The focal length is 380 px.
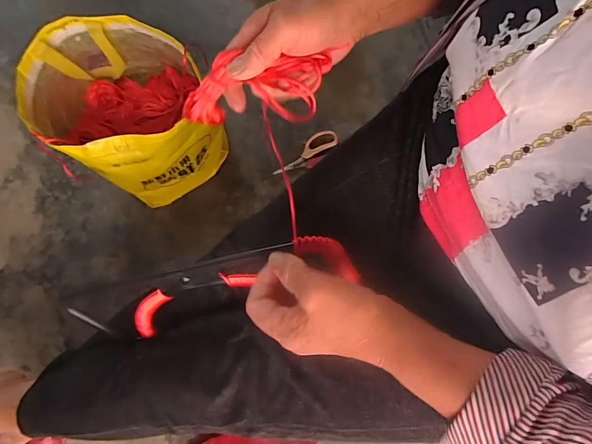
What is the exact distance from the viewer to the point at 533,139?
0.788ft

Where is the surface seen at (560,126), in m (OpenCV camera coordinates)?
(0.164, -0.059, 0.225)

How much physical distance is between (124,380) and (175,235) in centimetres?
31.8

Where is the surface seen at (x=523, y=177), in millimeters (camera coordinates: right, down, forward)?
(153, -30, 246)

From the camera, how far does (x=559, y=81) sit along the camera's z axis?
0.214m

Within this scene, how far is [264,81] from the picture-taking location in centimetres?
34.6

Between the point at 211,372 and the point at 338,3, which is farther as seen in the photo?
the point at 211,372

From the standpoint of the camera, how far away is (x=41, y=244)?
777 millimetres

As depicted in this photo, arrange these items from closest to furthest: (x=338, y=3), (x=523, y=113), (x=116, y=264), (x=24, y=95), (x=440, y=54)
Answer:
1. (x=523, y=113)
2. (x=338, y=3)
3. (x=440, y=54)
4. (x=24, y=95)
5. (x=116, y=264)

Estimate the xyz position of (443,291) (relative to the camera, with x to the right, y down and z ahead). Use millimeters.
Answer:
(133, 63, 333)

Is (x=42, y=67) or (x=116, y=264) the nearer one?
(x=42, y=67)

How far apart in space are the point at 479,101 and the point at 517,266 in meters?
0.118

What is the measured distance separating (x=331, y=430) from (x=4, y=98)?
944 mm

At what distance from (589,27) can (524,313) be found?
0.187m

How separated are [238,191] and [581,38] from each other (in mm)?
621

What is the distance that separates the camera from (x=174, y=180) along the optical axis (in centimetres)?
70.2

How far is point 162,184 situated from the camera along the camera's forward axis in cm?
70.0

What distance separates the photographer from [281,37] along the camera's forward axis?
0.310 meters

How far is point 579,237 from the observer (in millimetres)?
212

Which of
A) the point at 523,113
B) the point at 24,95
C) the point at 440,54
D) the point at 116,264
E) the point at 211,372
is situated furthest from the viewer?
the point at 116,264

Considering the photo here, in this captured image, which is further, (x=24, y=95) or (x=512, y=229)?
(x=24, y=95)

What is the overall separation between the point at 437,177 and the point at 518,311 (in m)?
0.119

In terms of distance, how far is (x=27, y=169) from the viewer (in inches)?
31.82
